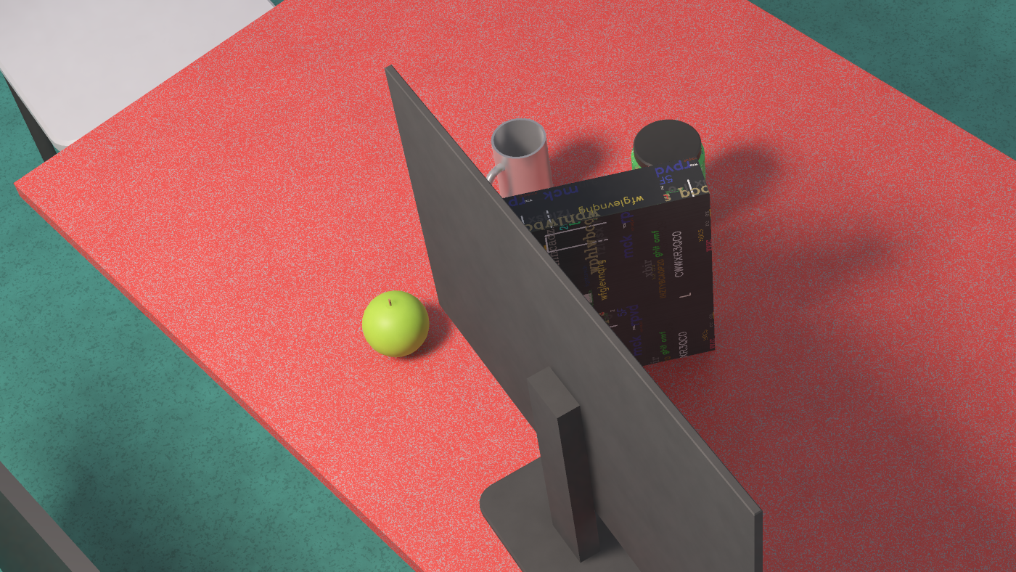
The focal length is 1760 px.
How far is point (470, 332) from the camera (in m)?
1.899
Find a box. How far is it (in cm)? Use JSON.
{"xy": [635, 252], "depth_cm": 183.6}
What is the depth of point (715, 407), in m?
1.948
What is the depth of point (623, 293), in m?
1.885
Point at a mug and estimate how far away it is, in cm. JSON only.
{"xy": [520, 157], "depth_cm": 206.5}
